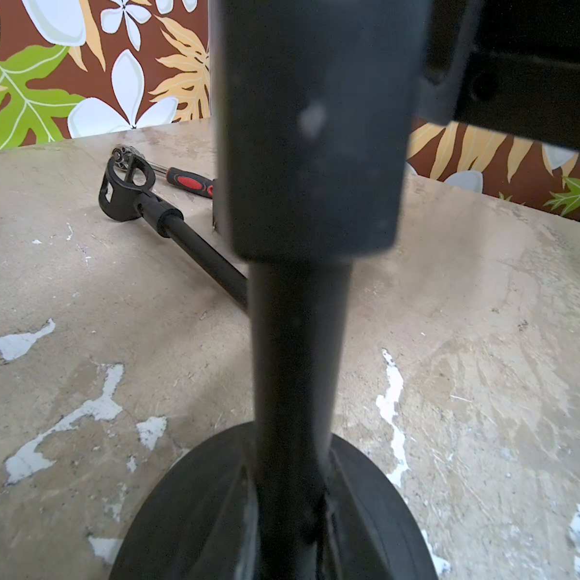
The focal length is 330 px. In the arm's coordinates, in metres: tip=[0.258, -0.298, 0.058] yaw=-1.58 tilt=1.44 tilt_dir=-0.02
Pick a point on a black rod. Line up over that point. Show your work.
Black rod: at (182, 235)
Where the gripper would land: (278, 546)
Error right in the picture ≈ -0.082 m
Error up in the picture ≈ 0.175 m
Picture right, in the arm's axes = (cos(yaw), sin(yaw)) = (cos(-1.58), sin(-1.58)) = (-0.009, -1.000)
Picture up, in the arm's axes = (-sin(yaw), cos(yaw)) = (1.000, -0.009)
Move = error right * picture right + error up * picture up = -0.082 * (-0.009, -1.000) + 0.175 * (1.000, -0.009) = (0.176, 0.080) m
New position = tip + move = (0.258, -0.298) + (0.176, 0.080) = (0.434, -0.218) m
Length of the move = sqrt(0.176^2 + 0.080^2) = 0.193 m
Lined up before the move (within 0.02 m)? 0.193 >= 0.02, so no
